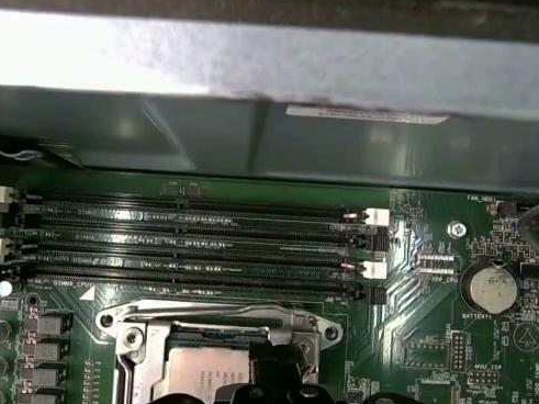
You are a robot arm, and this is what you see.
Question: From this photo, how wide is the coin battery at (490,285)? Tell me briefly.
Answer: About 2.3 centimeters.

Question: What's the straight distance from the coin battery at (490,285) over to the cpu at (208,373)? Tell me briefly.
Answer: About 12.2 centimeters apart.

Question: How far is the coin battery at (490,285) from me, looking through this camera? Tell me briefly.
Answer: 17.9 centimeters or so.

